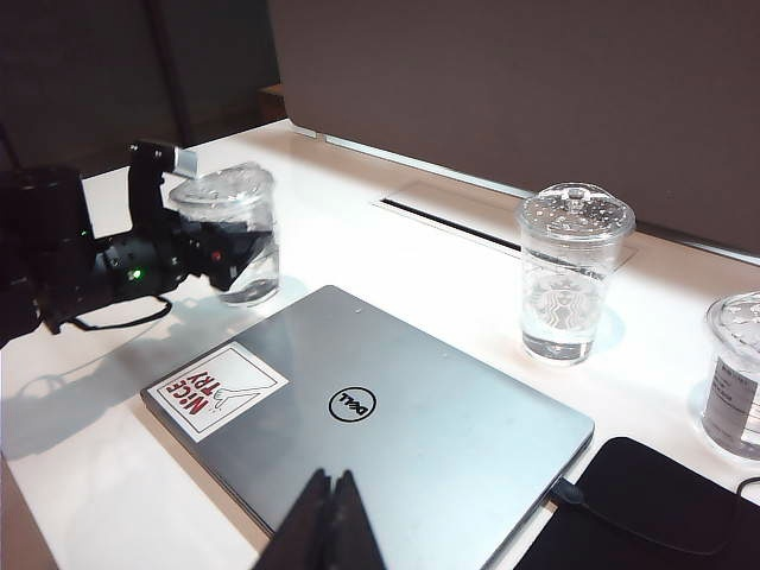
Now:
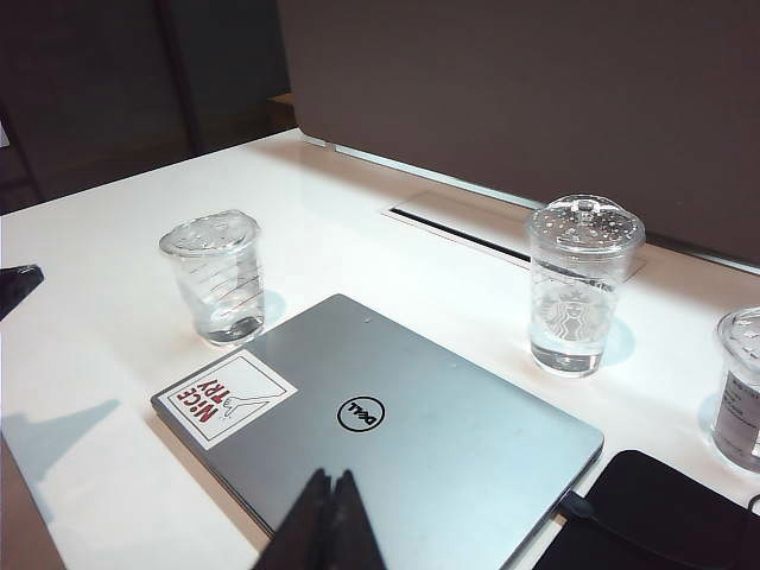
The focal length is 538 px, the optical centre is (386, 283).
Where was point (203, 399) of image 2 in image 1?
[193, 391]
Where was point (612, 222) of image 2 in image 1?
[602, 210]
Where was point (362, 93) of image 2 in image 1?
[352, 82]
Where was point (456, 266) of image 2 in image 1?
[447, 256]
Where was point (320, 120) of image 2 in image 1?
[312, 111]
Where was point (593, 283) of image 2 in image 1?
[583, 271]
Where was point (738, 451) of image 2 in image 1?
[727, 437]
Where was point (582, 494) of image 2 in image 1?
[573, 481]
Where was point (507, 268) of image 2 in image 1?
[498, 258]
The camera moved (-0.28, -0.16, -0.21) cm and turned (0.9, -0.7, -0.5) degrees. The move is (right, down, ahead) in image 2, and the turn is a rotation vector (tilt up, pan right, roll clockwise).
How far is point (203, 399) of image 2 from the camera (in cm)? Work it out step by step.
Same point in image 1: (193, 391)
Lens distortion: small
With the camera's turn undone = (193, 391) rotated by (-0.9, 0.7, 0.5) degrees = (199, 398)
Shift in x = 199 - 203 = -4 px, too small to triangulate
Estimated depth ≈ 48.4 cm
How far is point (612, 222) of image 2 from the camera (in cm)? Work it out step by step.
Same point in image 1: (602, 210)
Lens distortion: small
With the camera's turn undone = (602, 210) rotated by (-0.9, 0.7, 0.5) degrees = (610, 220)
Shift in x = 610 - 612 = -2 px, too small to triangulate
Estimated depth ≈ 45.3 cm
